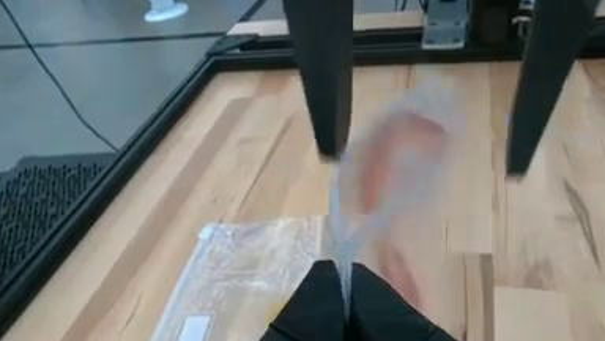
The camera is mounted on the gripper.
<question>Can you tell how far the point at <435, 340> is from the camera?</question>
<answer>about 69 mm</answer>
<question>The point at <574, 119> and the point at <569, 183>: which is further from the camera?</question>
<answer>the point at <574, 119></answer>
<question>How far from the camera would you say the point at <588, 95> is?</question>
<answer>about 530 mm</answer>
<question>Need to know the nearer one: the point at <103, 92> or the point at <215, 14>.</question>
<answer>the point at <103, 92></answer>
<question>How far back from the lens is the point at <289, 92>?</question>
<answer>about 647 mm</answer>
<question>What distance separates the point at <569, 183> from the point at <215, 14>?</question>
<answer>about 3282 mm</answer>
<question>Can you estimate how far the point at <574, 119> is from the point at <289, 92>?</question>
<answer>about 320 mm</answer>
